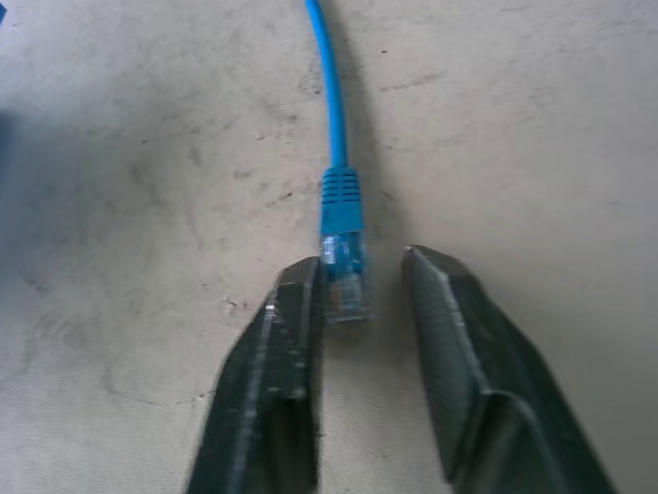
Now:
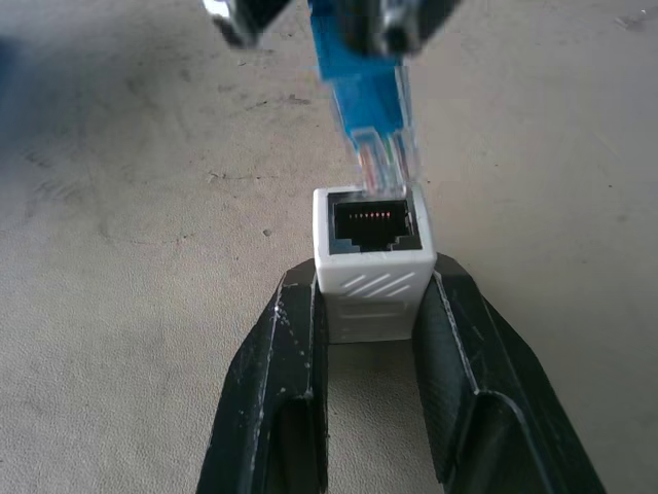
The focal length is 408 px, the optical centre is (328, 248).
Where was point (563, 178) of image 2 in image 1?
out of view
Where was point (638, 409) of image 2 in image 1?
out of view
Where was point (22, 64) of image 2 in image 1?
[19, 147]
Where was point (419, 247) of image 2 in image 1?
moved
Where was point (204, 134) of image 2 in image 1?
[219, 243]
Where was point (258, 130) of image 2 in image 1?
[283, 236]
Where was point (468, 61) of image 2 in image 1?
[543, 127]
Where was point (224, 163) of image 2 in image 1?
[244, 287]
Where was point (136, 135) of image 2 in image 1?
[142, 245]
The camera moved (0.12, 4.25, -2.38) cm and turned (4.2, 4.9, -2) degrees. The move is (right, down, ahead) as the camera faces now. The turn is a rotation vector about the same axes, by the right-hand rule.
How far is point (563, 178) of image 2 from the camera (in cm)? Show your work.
Same point in image 1: out of view, so can't triangulate
Estimated depth ≈ 11.4 cm
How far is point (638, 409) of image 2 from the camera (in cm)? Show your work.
Same point in image 1: out of view, so can't triangulate
Estimated depth ≈ 8.2 cm
